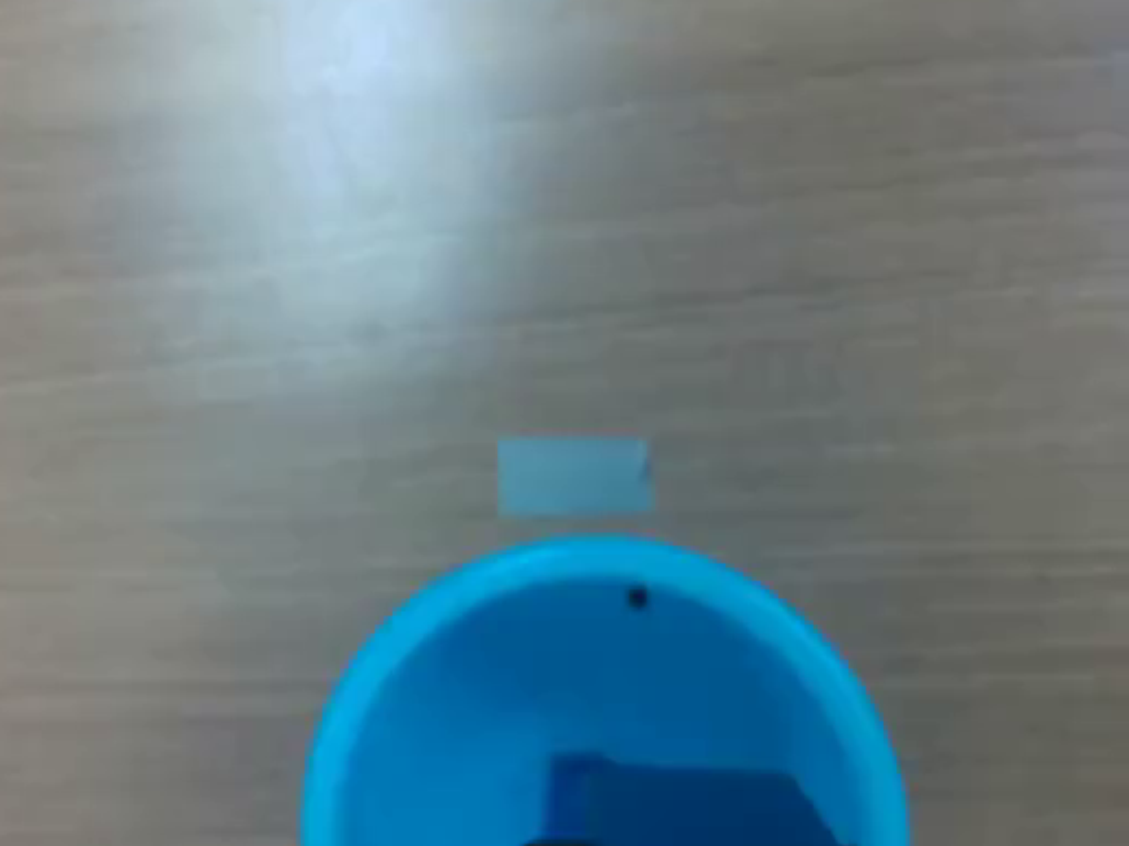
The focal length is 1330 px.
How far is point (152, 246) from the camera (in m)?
0.31
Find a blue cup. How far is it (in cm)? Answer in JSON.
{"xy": [625, 649], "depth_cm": 28.9}
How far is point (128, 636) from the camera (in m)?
0.31
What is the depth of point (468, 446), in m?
0.30
